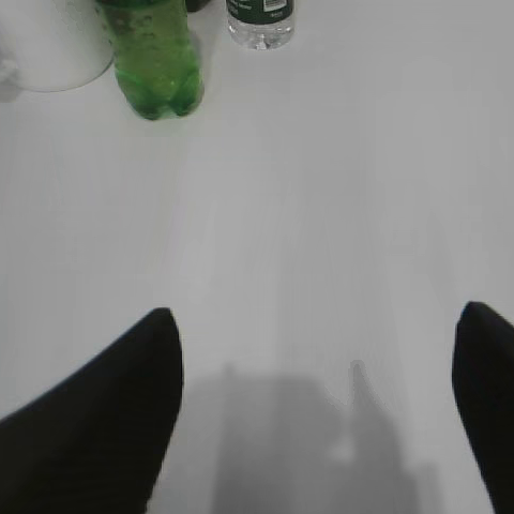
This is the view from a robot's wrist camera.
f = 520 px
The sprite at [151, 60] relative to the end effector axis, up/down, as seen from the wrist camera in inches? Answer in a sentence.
The TCP, moving up or down in the tool frame to center on the sprite at [151, 60], needs to go 1.4 in up.
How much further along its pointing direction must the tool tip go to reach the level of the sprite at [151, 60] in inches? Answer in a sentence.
The axial distance from the jaws to the sprite at [151, 60] is 10.6 in.
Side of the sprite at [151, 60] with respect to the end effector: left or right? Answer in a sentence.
To reach the sprite at [151, 60], the hand has to go left.
